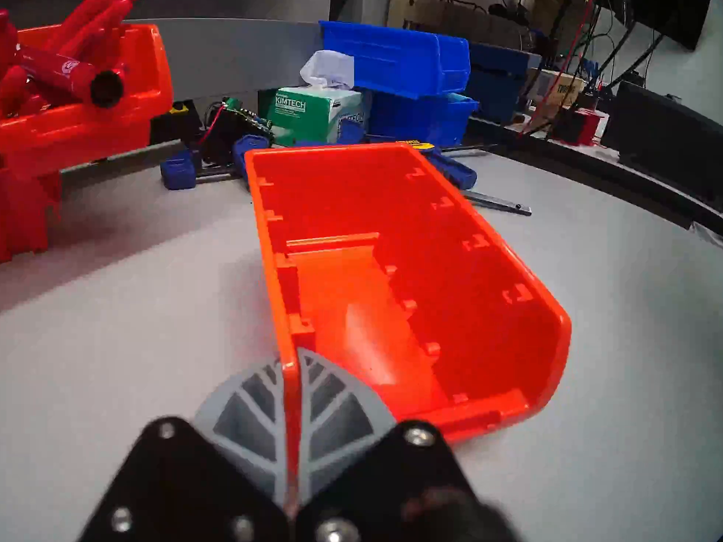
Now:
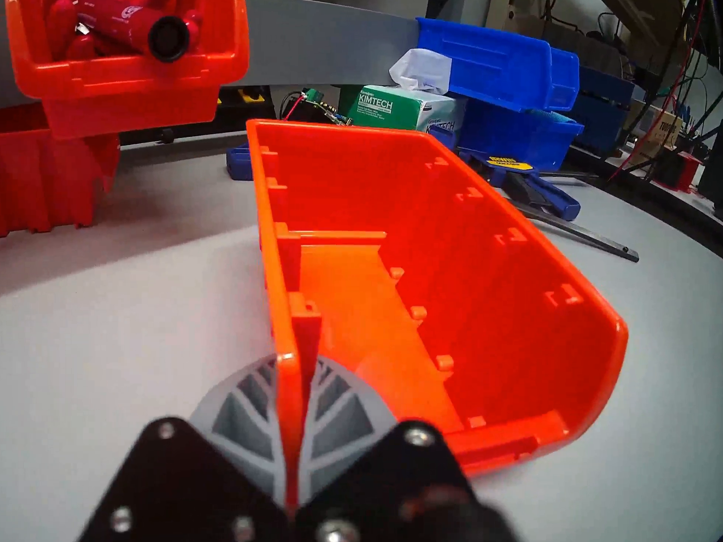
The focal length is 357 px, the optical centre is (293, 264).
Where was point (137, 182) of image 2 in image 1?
[81, 203]
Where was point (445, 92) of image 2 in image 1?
[352, 87]
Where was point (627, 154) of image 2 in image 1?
[528, 118]
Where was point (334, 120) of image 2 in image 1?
[255, 124]
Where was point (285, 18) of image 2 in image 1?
[198, 37]
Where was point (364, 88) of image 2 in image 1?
[279, 91]
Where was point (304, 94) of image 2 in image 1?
[224, 103]
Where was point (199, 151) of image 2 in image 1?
[133, 166]
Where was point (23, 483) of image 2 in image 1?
[42, 466]
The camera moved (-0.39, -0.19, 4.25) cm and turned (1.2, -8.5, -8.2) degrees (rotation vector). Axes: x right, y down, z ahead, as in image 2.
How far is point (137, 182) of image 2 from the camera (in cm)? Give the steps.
In image 1: (81, 203)
Lens distortion: too large to triangulate
Depth by eye ≈ 31.4 cm
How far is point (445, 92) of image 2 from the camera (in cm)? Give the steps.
In image 1: (352, 87)
Lens distortion: too large to triangulate
Depth by eye ≈ 41.3 cm
